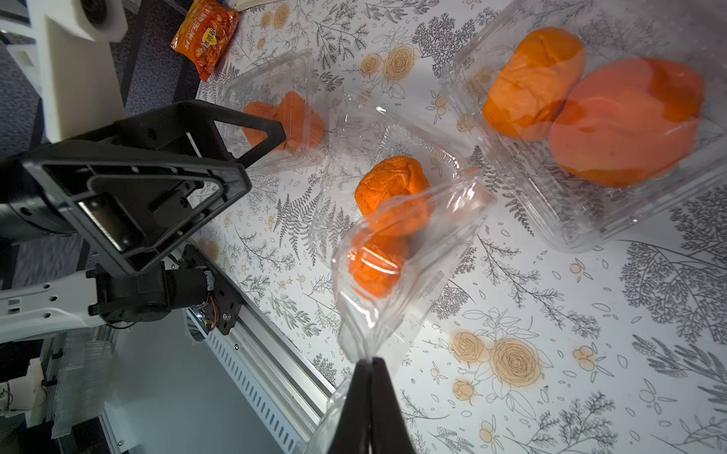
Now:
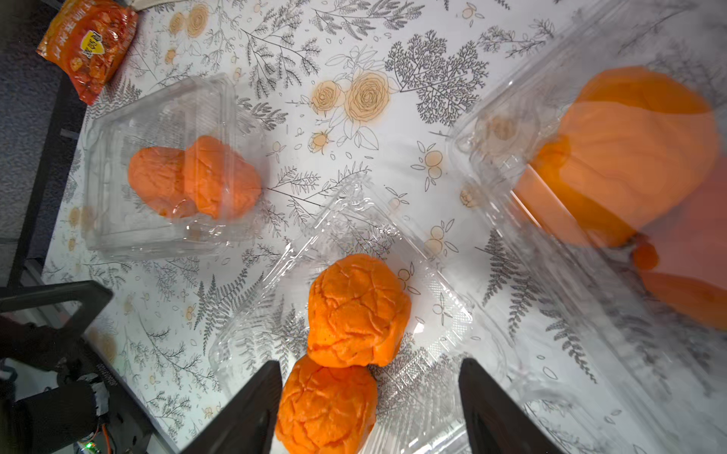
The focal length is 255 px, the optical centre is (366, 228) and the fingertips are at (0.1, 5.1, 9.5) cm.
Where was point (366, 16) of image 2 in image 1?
[401, 5]
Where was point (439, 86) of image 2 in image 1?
[447, 52]
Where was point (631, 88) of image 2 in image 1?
[538, 38]
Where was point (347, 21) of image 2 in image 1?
[388, 10]
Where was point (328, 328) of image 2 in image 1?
[373, 202]
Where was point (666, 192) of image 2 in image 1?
[549, 92]
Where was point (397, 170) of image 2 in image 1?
[416, 111]
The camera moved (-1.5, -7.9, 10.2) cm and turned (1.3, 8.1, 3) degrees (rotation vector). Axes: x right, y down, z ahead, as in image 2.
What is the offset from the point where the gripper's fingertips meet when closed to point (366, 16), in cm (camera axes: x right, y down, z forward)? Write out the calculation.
Same point in image 1: (401, 5)
Lens distortion: small, but non-square pixels can throw off triangulation
Depth by eye ≈ 21.9 cm
Right of the camera ≈ 0.0 cm
Down from the camera ≈ -17.1 cm
Offset = (right, down, depth) - fingertips = (0.0, -17.1, 21.9) - (0.1, 5.1, 9.5) = (-0.1, -22.2, 12.4) cm
Between the fingers? no
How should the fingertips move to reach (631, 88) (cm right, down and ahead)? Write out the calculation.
Same point in image 1: (538, 38)
Lens distortion: small
Without the rotation = (538, 38) rotated by (-1.3, -8.1, -3) degrees = (479, 54)
Shift in x = 479 - 631 = -152 px
Pixels from centre = 479 - 366 = 113 px
Depth = (focal length · move right - pixels from centre · move ahead) / shift = (255 · (-1.5) - 113 · 10.2) / (-152) = (-382.5 - 1152.6) / (-152) = -1535.1 / (-152) = 10.1 cm
Right of the camera ≈ 10.6 cm
Down from the camera ≈ -5.2 cm
Offset = (right, down, depth) - fingertips = (10.6, -5.2, 10.1) - (0.1, 5.1, 9.5) = (10.5, -10.3, 0.6) cm
Between the fingers? no
